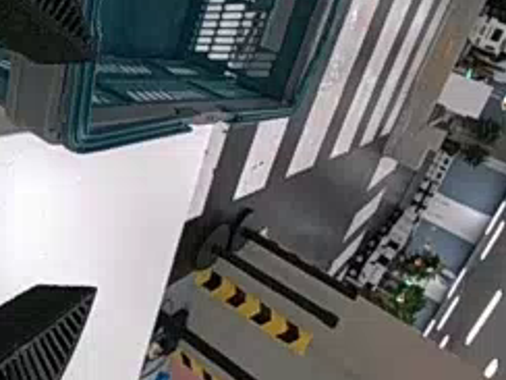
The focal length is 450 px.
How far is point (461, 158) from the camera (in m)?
13.470
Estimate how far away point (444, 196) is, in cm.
1377.0
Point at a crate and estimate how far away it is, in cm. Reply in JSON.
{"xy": [216, 3], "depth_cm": 49.7}
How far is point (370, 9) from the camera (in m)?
3.267
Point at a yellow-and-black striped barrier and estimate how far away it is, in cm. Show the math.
Location: (222, 289)
Endpoints: (197, 274), (308, 346)
Apparent size = sqrt((308 - 197)**2 + (346 - 274)**2) = 132 px
True size ~ 80.2 cm
Depth = focal length * true size / apparent size = 450 * 80.2 / 132 = 273.4 cm
